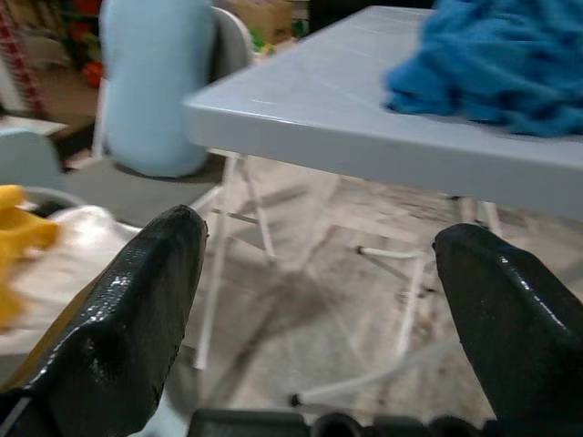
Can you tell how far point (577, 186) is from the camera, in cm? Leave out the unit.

25.3

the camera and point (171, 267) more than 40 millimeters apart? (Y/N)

Y

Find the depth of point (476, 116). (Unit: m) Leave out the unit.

0.301

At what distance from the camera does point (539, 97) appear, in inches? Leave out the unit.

10.6

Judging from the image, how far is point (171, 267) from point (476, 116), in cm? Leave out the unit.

30.2

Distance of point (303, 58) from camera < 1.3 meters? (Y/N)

Y

